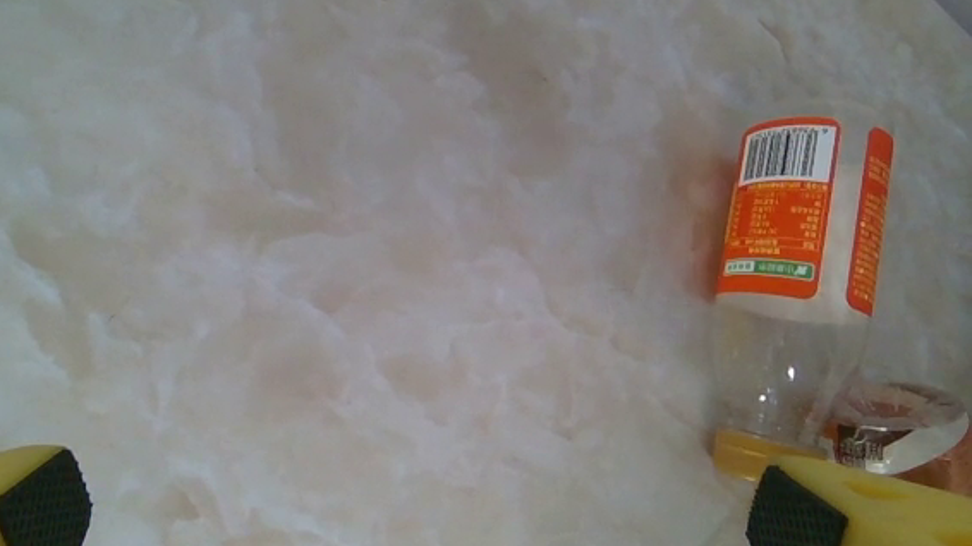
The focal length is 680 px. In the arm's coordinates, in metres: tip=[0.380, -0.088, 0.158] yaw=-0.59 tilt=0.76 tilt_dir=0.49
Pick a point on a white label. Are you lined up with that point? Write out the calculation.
White label: pixel (790, 151)
Where the gripper would land, going straight down: (235, 418)
Error right in the picture: about 0.206 m
Error up in the picture: about 0.106 m
Picture right, in the arm's axes = (cos(yaw), sin(yaw)) = (cos(-0.59), sin(-0.59)) = (0.831, -0.556)
Picture up, in the arm's axes = (-sin(yaw), cos(yaw)) = (0.556, 0.831)
Move = error right * picture right + error up * picture up = 0.206 * (0.831, -0.556) + 0.106 * (0.556, 0.831) = (0.230, -0.026) m
Target = tip + move = (0.380, -0.088) + (0.230, -0.026) = (0.610, -0.114) m
Length of the move = sqrt(0.230^2 + (-0.026)^2) = 0.231 m
Lined up (within 0.02 m)? 0.231 >= 0.02, so no
